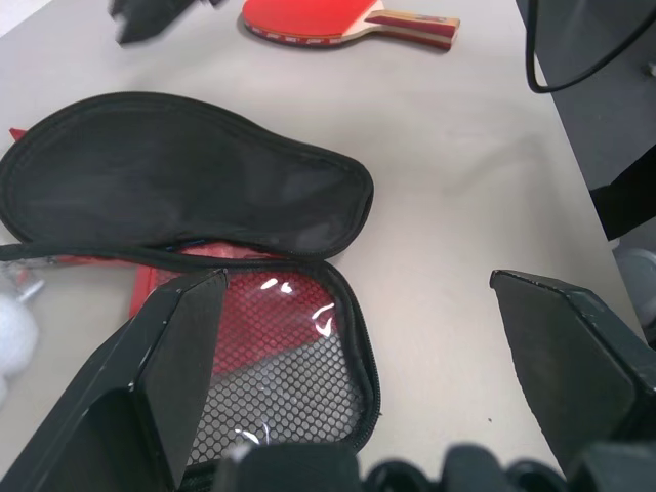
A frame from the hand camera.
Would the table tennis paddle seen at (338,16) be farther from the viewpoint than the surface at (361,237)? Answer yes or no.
yes
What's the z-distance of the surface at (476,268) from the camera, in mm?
263mm
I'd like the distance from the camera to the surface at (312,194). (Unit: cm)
29.7cm
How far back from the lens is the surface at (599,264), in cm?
26.0cm
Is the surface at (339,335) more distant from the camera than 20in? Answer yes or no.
no
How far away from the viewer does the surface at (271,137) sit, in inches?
13.2in
